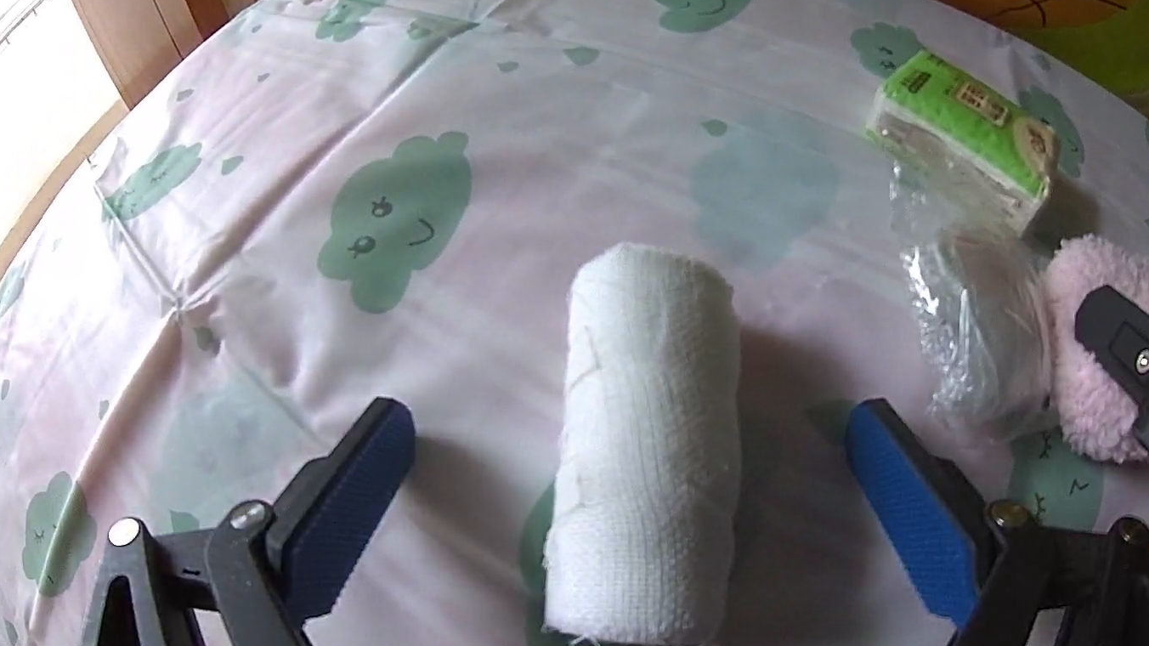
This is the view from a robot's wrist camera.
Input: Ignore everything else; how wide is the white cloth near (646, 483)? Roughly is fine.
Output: 33 mm
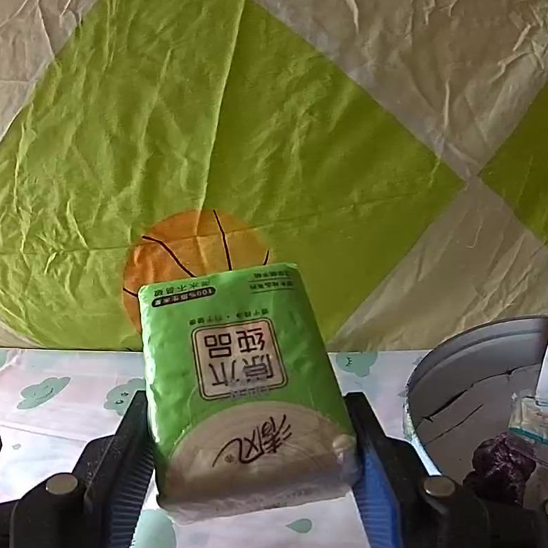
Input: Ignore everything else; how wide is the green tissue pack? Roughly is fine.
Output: 47 mm
